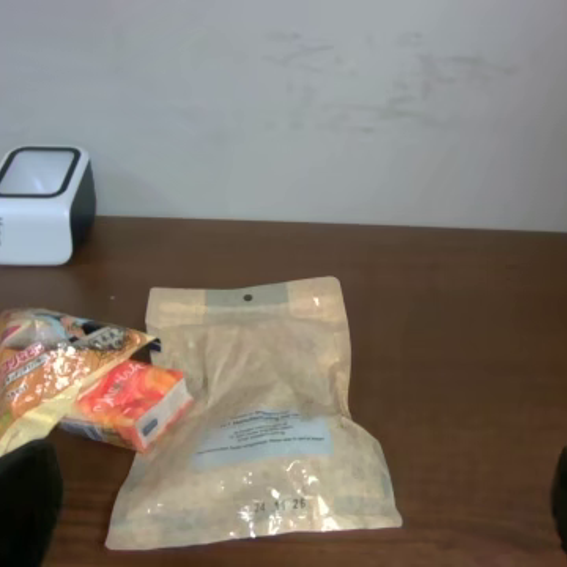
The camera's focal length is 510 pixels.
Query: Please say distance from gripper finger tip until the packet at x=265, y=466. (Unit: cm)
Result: Around 18.1 cm
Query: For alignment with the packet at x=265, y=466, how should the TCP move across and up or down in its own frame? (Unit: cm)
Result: Left: 2.1 cm / down: 12.6 cm
